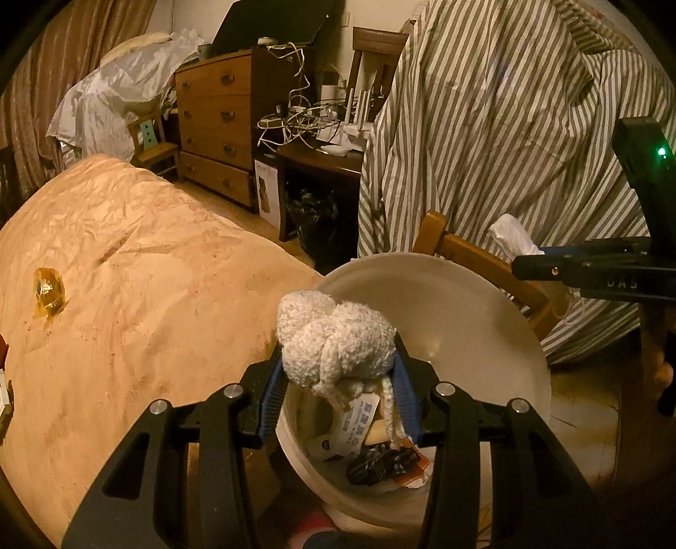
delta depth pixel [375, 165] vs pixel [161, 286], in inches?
By about 16.5 inches.
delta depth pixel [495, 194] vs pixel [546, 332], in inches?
By about 9.5 inches.
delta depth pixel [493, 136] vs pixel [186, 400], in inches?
By about 11.2 inches.
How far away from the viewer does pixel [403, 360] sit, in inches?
About 3.8 inches.
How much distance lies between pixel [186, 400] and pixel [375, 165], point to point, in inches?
Approximately 26.3 inches.
